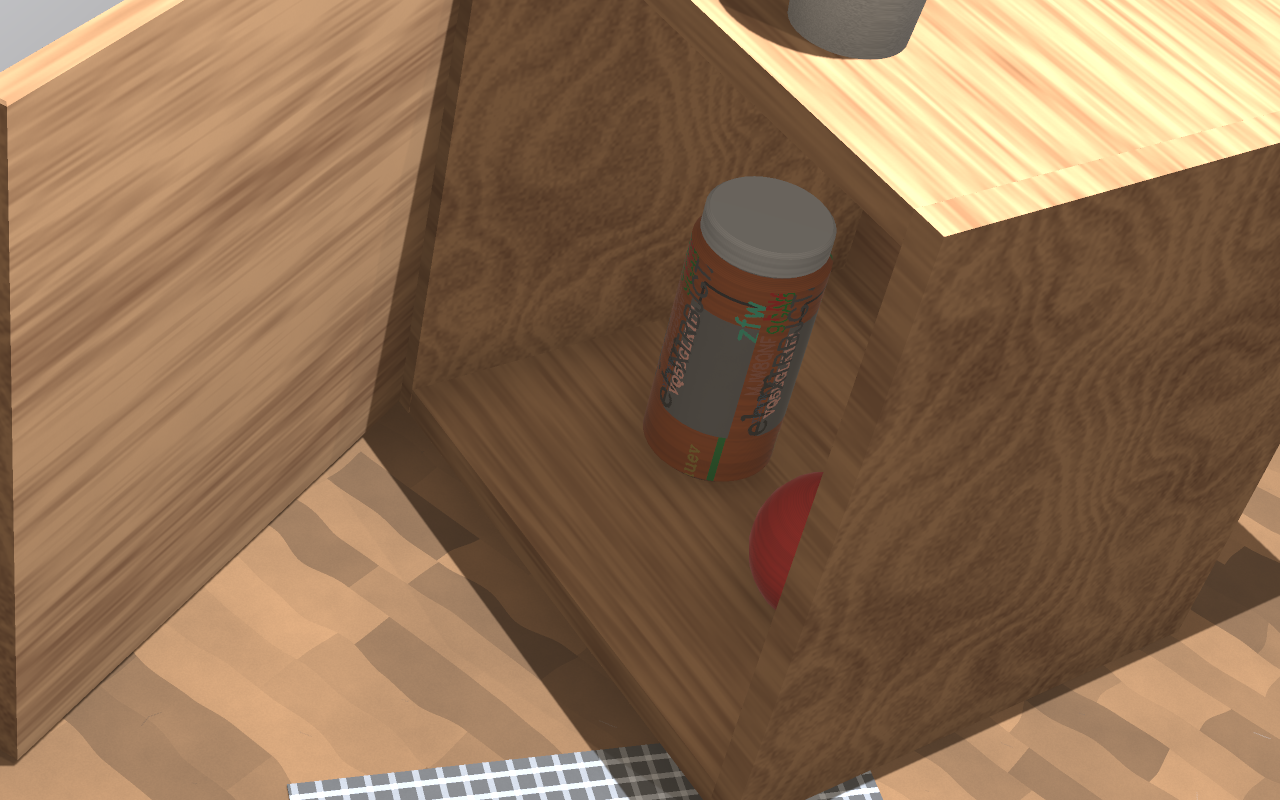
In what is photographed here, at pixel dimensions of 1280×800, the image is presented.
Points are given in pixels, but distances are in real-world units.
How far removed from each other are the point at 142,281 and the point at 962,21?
331mm

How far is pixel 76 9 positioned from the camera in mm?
1925

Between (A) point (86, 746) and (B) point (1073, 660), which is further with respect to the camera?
(B) point (1073, 660)

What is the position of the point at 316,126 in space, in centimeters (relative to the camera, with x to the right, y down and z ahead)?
(-13.3, -11.2, 84.1)

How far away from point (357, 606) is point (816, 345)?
0.323m

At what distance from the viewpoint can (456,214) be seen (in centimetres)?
98.8

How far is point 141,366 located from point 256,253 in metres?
0.075

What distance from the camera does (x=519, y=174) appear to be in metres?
0.995

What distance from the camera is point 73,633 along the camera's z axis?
85.1 cm

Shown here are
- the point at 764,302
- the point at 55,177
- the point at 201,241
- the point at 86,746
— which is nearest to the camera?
the point at 55,177

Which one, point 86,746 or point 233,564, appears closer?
point 86,746

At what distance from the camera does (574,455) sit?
1043 mm

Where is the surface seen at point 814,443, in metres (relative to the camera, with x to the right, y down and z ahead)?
(0.093, 0.023, 1.085)

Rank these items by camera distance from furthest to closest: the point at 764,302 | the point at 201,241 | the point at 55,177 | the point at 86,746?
the point at 764,302 > the point at 86,746 > the point at 201,241 > the point at 55,177

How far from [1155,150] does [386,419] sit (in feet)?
1.499

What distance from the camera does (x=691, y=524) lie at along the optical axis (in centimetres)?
102.1

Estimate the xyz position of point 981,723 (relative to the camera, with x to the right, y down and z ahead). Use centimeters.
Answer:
(16.4, 15.5, 98.2)

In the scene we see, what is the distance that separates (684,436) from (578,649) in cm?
12.6

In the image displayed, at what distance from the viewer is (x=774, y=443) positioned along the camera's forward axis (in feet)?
3.441

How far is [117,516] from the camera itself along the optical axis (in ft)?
2.753

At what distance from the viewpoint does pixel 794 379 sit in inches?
40.11

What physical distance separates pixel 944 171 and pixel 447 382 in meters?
0.412
